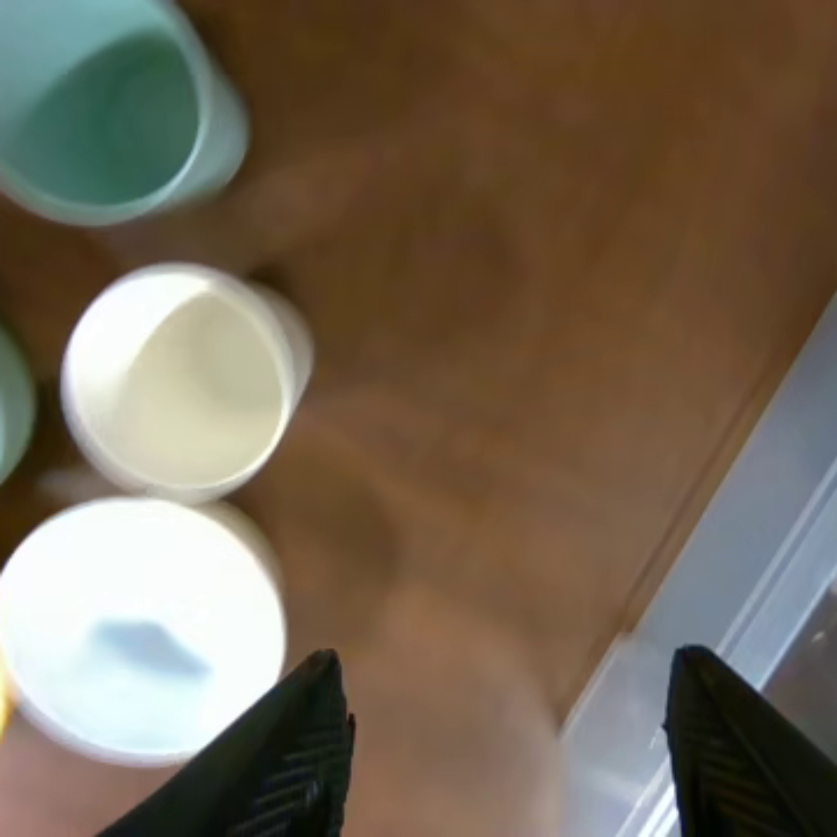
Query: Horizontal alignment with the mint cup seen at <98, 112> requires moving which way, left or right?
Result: left
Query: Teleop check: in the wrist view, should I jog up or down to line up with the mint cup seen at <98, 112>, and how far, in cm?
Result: 5.1 up
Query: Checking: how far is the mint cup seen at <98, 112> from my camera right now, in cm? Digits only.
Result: 30.2
